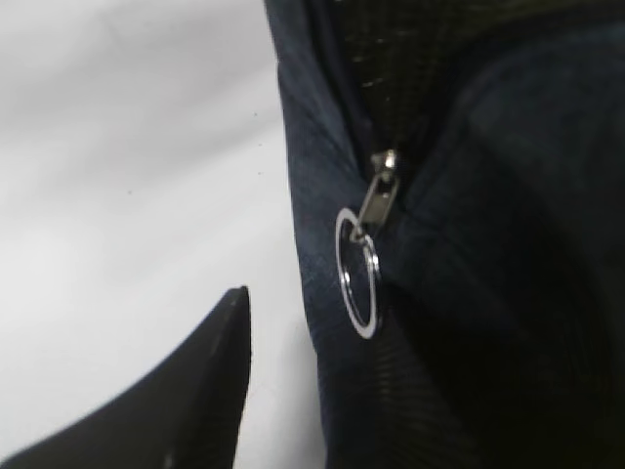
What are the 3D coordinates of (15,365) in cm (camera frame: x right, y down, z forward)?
(-11.2, 5.6, 18.0)

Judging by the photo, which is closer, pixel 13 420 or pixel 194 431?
pixel 194 431

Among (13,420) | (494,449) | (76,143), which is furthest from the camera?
(76,143)

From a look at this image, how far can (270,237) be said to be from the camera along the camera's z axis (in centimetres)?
20.0

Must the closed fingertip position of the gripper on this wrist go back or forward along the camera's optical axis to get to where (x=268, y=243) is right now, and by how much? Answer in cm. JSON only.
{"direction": "forward", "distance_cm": 7.8}

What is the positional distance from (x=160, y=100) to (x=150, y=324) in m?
0.12

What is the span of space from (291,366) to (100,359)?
0.235 ft

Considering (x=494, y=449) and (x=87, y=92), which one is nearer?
(x=494, y=449)

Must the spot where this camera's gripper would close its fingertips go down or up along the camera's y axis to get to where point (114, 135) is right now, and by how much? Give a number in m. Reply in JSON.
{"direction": "up", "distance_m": 0.065}

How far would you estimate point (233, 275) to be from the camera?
19.3 cm

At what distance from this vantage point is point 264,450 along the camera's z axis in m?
0.16

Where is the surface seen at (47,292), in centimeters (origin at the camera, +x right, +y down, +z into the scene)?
(-10.8, 3.1, 19.5)

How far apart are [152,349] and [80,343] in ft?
0.09

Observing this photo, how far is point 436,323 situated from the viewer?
96mm

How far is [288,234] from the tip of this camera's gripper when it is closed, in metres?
0.08

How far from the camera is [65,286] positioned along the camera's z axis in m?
0.20

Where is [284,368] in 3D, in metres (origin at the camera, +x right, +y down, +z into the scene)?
(-0.011, 0.055, 0.173)

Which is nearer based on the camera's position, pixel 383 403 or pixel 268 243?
pixel 383 403

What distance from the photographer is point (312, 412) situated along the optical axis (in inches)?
6.51

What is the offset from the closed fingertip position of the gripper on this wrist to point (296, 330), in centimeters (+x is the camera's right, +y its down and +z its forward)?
(-0.6, 1.7, 5.9)

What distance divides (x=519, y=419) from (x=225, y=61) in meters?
0.23

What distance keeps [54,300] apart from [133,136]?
0.08 m

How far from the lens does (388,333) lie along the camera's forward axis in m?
0.10

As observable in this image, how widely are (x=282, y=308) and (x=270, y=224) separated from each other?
3.8cm

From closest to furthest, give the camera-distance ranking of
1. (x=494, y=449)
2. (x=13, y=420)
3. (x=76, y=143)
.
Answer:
(x=494, y=449)
(x=13, y=420)
(x=76, y=143)

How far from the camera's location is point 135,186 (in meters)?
0.22

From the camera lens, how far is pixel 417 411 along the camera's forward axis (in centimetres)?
7.9
